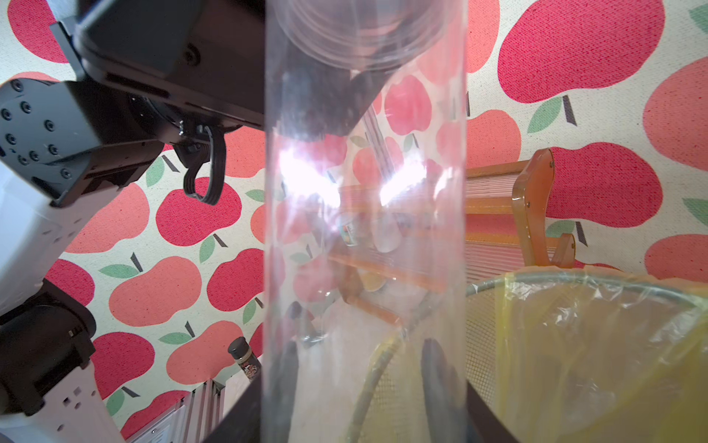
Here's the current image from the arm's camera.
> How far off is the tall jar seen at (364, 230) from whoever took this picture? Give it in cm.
6
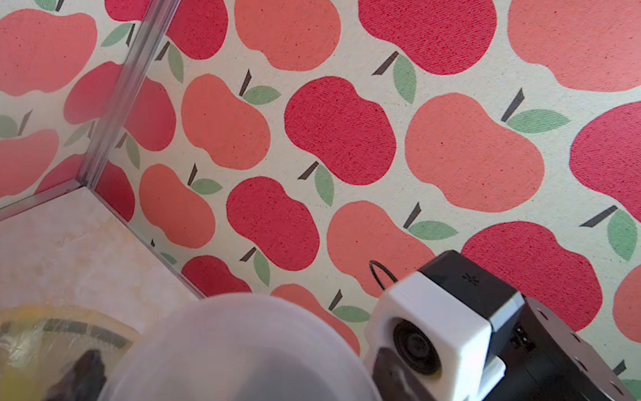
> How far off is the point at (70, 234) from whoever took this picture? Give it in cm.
63
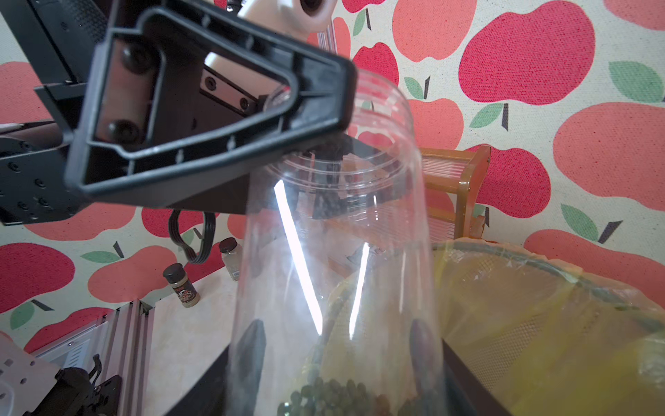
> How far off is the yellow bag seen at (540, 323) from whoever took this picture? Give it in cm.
20
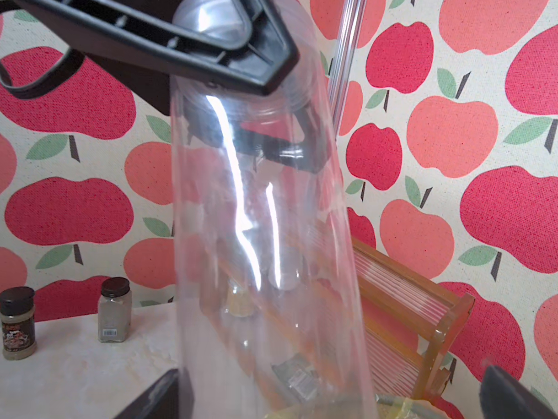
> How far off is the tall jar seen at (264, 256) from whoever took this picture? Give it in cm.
9
